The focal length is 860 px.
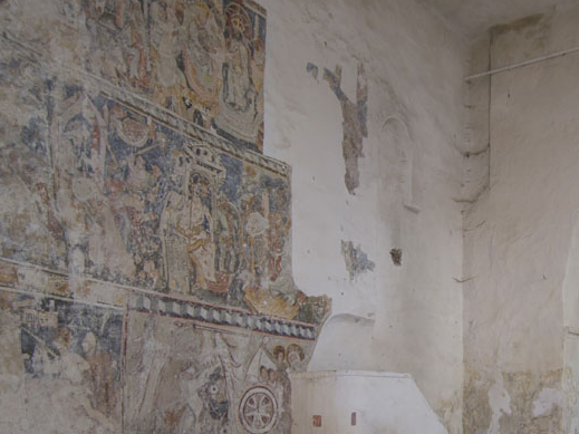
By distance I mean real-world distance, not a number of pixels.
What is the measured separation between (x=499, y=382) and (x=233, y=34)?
4.83 m

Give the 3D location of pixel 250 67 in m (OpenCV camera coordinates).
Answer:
(-0.29, -1.16, 6.86)

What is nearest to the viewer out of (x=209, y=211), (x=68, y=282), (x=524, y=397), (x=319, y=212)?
(x=68, y=282)

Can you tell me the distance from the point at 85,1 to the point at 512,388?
5.93 m

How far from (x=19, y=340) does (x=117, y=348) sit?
0.68 metres

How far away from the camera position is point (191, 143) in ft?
20.2

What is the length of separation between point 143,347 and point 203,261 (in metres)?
0.82

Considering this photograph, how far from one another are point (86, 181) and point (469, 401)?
554cm

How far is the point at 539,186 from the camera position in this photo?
927cm

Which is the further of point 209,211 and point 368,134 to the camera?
point 368,134

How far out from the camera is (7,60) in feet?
16.7

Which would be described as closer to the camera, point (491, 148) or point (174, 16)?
point (174, 16)

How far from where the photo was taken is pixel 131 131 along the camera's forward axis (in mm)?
5744

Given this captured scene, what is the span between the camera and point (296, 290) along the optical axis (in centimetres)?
694

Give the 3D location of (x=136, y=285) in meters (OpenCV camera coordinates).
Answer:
(-0.94, 0.43, 5.57)

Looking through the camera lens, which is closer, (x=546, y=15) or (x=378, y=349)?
(x=378, y=349)

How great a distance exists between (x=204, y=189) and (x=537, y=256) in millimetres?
4410

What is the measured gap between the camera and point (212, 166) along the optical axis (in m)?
6.32

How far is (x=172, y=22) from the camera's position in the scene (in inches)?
245

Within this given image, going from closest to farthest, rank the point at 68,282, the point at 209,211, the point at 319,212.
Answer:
the point at 68,282 < the point at 209,211 < the point at 319,212

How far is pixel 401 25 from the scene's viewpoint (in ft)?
29.8

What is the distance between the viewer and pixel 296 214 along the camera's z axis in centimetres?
708

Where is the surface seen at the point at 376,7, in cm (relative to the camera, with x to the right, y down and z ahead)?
(89, -210, 870)
